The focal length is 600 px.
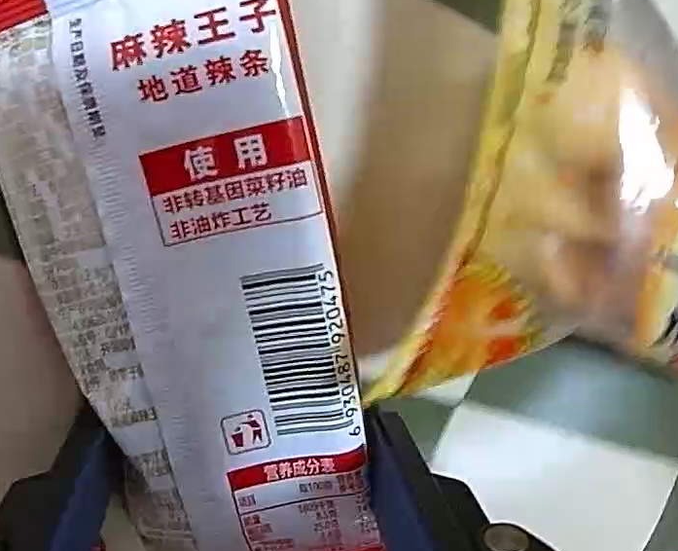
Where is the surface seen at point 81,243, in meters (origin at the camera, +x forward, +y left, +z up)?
(0.086, 0.039, 0.005)

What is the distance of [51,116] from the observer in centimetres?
7.9

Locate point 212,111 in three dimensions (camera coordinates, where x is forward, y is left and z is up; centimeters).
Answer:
(8.1, 1.7, 2.3)

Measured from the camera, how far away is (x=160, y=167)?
8.2 cm

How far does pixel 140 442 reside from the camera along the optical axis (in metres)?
0.098

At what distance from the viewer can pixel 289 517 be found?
0.107 metres

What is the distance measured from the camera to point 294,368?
9.5cm

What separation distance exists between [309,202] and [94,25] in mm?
41

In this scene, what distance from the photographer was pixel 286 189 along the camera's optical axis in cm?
8.5

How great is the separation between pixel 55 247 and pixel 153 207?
0.058ft

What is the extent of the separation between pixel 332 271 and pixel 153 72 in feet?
0.129

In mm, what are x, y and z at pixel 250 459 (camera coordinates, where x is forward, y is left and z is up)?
(101, 15, -32)

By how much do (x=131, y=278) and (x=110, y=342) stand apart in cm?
1.2

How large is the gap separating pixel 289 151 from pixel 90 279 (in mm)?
36

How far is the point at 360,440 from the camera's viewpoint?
102mm

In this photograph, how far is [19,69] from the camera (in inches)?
3.01

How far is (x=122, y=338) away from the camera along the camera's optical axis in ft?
0.299

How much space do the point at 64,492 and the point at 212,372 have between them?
30 millimetres
